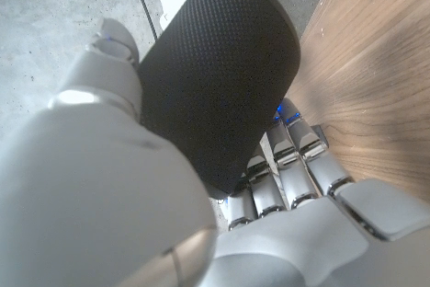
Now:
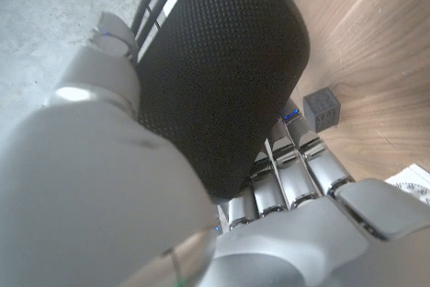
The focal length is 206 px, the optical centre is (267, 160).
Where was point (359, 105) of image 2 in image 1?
[346, 152]
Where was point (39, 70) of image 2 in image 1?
[36, 41]
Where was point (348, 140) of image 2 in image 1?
hidden
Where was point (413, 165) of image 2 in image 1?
hidden
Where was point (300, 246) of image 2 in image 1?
moved
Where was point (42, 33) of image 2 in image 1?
[48, 6]
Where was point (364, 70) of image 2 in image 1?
[354, 121]
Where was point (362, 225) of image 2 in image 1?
on the gripper
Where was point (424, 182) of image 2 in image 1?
hidden
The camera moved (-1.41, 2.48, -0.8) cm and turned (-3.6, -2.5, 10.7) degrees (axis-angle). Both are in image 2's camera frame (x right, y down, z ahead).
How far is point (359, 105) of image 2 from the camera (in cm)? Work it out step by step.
Match in image 1: (346, 152)
Lens distortion: small, but non-square pixels can throw off triangulation
Estimated depth ≈ 33.0 cm
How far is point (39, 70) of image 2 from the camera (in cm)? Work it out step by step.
Match in image 1: (36, 41)
Lens distortion: small, but non-square pixels can throw off triangulation
Estimated depth ≈ 75.2 cm
